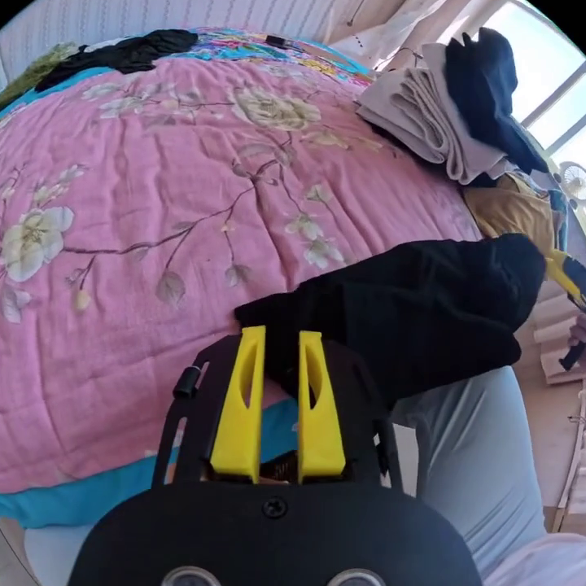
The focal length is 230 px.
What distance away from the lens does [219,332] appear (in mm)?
201

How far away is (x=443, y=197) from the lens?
497 mm

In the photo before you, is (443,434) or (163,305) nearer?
(163,305)

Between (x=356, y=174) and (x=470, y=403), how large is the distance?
0.45m

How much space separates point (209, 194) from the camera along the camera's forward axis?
0.27 metres

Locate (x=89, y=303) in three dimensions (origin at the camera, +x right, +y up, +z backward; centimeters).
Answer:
(-19.5, -0.3, -16.7)

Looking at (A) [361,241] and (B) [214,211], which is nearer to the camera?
(B) [214,211]

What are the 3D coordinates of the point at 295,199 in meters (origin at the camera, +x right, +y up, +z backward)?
(0.004, 0.130, -0.309)

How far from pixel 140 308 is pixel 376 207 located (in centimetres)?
36.3

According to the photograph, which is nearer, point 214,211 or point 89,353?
point 89,353

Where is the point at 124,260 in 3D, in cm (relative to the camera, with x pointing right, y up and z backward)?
(-17.0, 4.0, -19.7)

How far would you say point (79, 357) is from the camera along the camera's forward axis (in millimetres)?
147

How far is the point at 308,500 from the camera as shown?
0.04 m

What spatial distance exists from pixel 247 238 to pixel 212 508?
0.818ft

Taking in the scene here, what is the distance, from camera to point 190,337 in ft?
0.62

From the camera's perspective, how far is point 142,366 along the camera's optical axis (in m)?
0.17

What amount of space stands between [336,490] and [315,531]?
1.2 cm

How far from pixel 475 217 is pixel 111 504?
37.96 inches

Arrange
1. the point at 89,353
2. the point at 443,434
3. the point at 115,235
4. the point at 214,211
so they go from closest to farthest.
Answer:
the point at 89,353 < the point at 115,235 < the point at 214,211 < the point at 443,434

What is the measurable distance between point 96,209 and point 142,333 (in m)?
0.17

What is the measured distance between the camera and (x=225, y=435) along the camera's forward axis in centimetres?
6.2

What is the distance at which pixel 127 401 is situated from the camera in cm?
15.3

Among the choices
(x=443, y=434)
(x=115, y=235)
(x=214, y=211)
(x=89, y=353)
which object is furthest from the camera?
(x=443, y=434)
